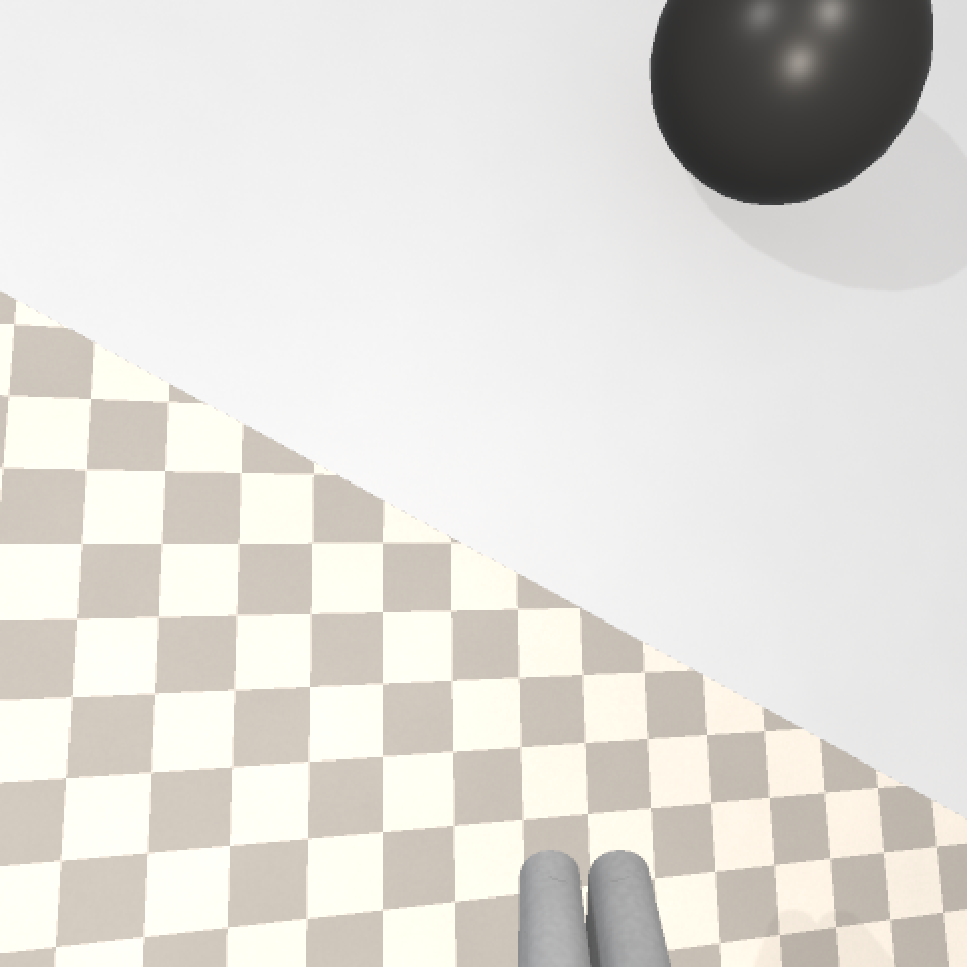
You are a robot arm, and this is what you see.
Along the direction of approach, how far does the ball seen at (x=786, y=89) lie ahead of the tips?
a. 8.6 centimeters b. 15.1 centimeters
a. 8.6 centimeters
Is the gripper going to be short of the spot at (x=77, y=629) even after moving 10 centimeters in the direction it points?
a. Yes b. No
b. No
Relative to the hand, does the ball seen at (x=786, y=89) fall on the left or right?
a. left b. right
b. right
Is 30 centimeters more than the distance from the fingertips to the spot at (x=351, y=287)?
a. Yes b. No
a. Yes
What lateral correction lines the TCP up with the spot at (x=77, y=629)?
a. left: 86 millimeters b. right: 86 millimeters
a. left: 86 millimeters
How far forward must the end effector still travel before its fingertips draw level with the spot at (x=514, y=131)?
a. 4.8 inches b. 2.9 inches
a. 4.8 inches
